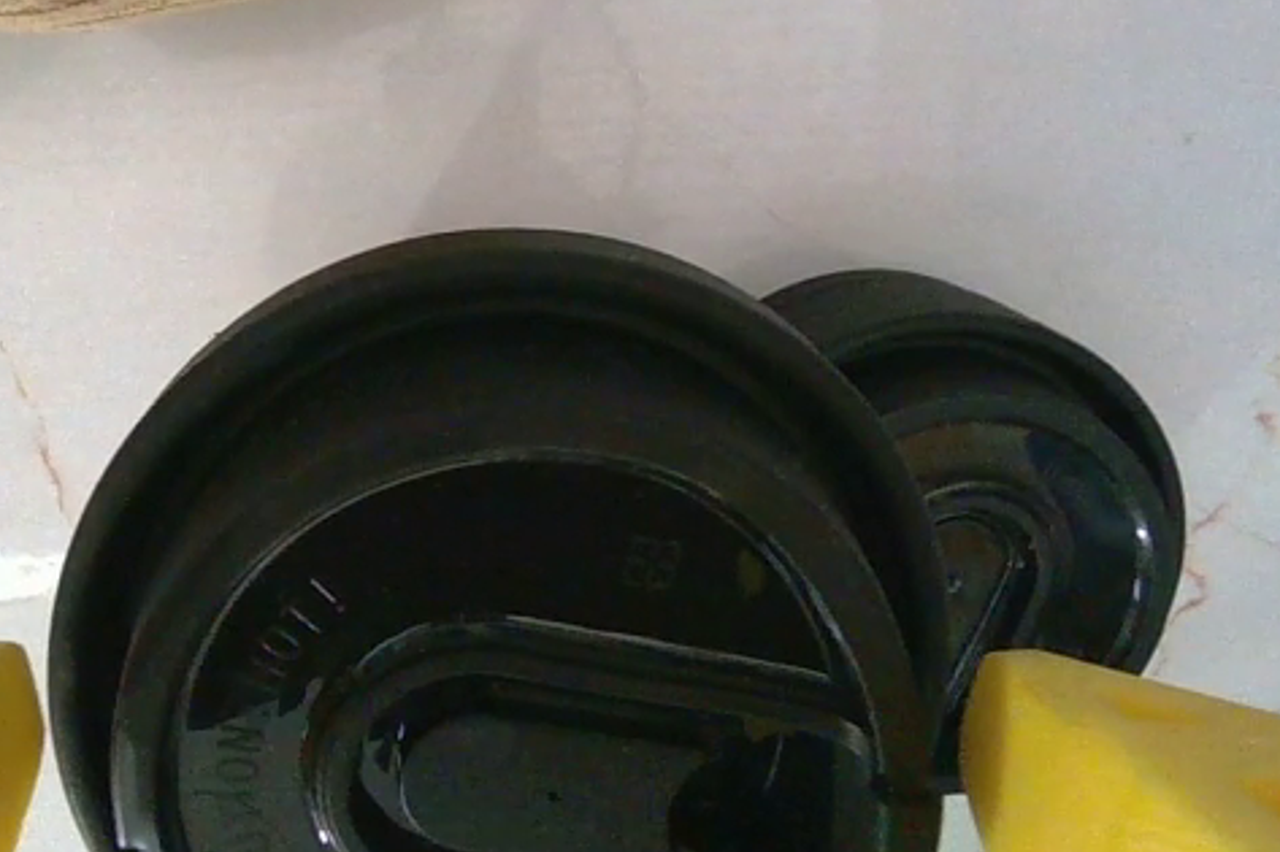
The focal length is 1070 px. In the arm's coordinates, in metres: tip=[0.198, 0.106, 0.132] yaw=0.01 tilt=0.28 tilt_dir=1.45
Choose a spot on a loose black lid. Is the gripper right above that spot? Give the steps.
Loose black lid: at (1021, 469)
Where the gripper would land: (502, 699)
Error right in the picture ≈ 0.087 m
Error up in the picture ≈ -0.005 m, ignoring height (the point only appears above the landing spot because of the viewpoint)
Picture right, in the arm's axes = (cos(yaw), sin(yaw)) = (cos(0.01), sin(0.01)) = (1.000, 0.010)
Picture up, in the arm's axes = (-sin(yaw), cos(yaw)) = (-0.010, 1.000)
Move = error right × picture right + error up × picture up = 0.087 × (1.000, 0.010) + (-0.005) × (-0.010, 1.000) = (0.087, -0.004) m
New position = tip + move = (0.198, 0.106) + (0.087, -0.004) = (0.285, 0.102) m
Distance to move = √(0.087² + (-0.004)²) = 0.087 m
Lined up (within 0.02 m)? 0.087 ≥ 0.02, so no
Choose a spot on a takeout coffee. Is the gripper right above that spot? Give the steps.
Takeout coffee: at (493, 618)
Where the gripper would land: (502, 699)
Error right in the picture ≈ -0.001 m
Error up in the picture ≈ 0.010 m
Picture right, in the arm's axes = (cos(yaw), sin(yaw)) = (cos(0.01), sin(0.01)) = (1.000, 0.010)
Picture up, in the arm's axes = (-sin(yaw), cos(yaw)) = (-0.010, 1.000)
Move = error right × picture right + error up × picture up = -0.001 × (1.000, 0.010) + 0.010 × (-0.010, 1.000) = (-0.001, 0.010) m
New position = tip + move = (0.198, 0.106) + (-0.001, 0.010) = (0.197, 0.116) m
Distance to move = √((-0.001)² + 0.010²) = 0.010 m
Lined up (within 0.02 m)? 0.010 < 0.02, so yes
